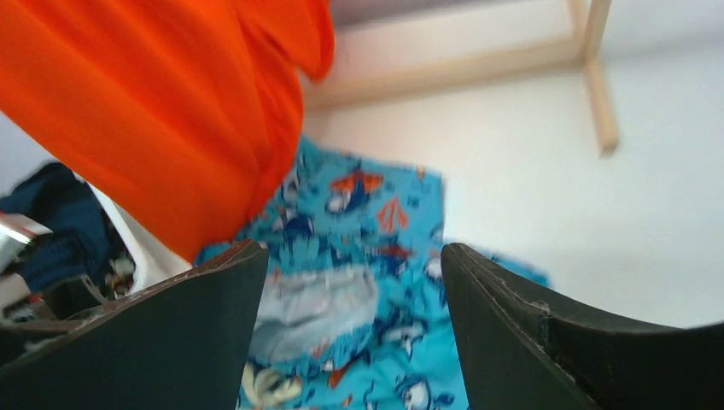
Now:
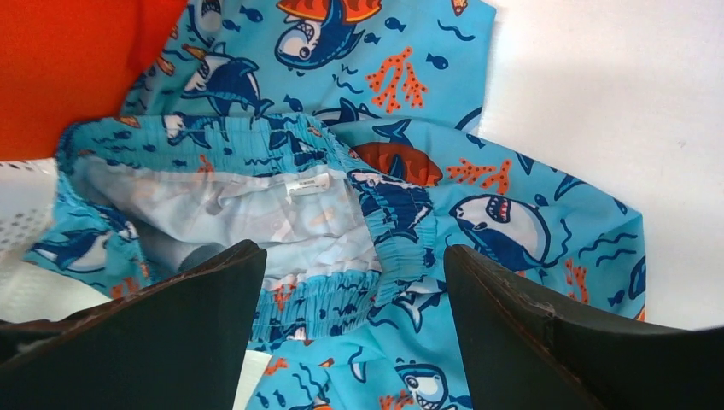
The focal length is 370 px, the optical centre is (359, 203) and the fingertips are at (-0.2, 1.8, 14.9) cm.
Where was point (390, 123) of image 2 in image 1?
[389, 237]
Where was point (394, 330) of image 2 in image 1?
[393, 360]
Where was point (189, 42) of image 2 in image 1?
[279, 204]
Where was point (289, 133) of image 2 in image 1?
[330, 246]
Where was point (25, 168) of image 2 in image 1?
[172, 268]
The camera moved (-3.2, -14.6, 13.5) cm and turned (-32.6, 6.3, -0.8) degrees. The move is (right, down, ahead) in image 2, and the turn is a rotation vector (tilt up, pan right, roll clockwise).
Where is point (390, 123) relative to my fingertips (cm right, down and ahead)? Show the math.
Match in image 1: (389, 237)
Lens distortion: small
Without the rotation = (389, 237) rotated by (32.6, -6.3, 0.8) degrees = (349, 12)
Disparity in y = 12 − 123 = -111 px
Pixels from centre = 12 − 203 = -191 px
Depth = (focal length × move down − pixels from centre × move ahead) / disparity = (370 × (-14.6) − (-191) × 13.5) / (-111) = (-5402 − (-2578.5)) / (-111) = -2823.5 / (-111) = 25.4 cm
Right of the camera = (x − centre x) × depth / focal length = (390 − 359) × 25.4 / 370 = 2.1 cm
Down from the camera = (y − centre y) × depth / focal length = (123 − 203) × 25.4 / 370 = -5.5 cm
From the fingertips = (right, down, depth) − fingertips = (2.1, -5.5, 25.4) − (-0.2, 1.8, 14.9) = (2.3, -7.3, 10.5) cm
Would closing now pinch that exact spot? no
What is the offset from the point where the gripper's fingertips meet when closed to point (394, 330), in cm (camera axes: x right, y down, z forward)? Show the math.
Match in image 1: (393, 360)
Lens distortion: small
Without the rotation = (393, 360) rotated by (32.6, -6.3, 0.8) degrees = (350, 140)
Disparity in y = 140 − 330 = -190 px
Pixels from centre = 140 − 203 = -63 px
Depth = (focal length × move down − pixels from centre × move ahead) / disparity = (370 × (-14.6) − (-63) × 13.5) / (-190) = (-5402 − (-850.5)) / (-190) = -4551.5 / (-190) = 24.0 cm
Right of the camera = (x − centre x) × depth / focal length = (394 − 359) × 24.0 / 370 = 2.3 cm
Down from the camera = (y − centre y) × depth / focal length = (330 − 203) × 24.0 / 370 = 8.2 cm
From the fingertips = (right, down, depth) − fingertips = (2.3, 8.2, 24.0) − (-0.2, 1.8, 14.9) = (2.5, 6.4, 9.1) cm
Would closing now pinch that exact spot? no
